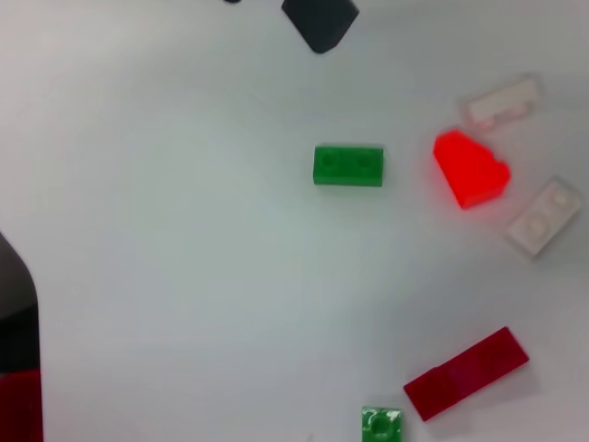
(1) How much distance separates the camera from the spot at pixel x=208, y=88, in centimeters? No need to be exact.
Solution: 34 centimeters
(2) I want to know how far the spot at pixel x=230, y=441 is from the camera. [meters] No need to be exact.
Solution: 0.28 meters
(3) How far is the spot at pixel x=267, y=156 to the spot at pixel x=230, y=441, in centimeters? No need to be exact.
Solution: 13 centimeters
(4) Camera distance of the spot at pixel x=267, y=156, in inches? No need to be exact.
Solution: 13 inches
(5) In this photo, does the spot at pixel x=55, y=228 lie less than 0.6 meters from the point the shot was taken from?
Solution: Yep
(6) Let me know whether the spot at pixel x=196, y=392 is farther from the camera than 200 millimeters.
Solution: Yep
